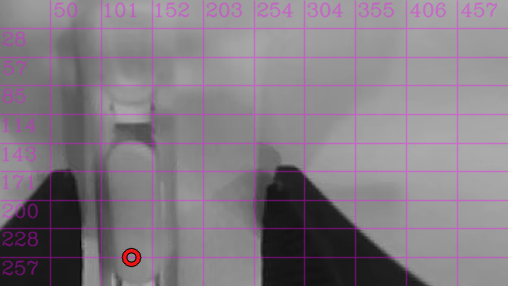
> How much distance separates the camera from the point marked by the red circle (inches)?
4.5
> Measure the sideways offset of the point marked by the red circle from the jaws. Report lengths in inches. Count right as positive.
-0.3
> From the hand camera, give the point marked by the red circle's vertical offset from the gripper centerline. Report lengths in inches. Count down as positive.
0.3
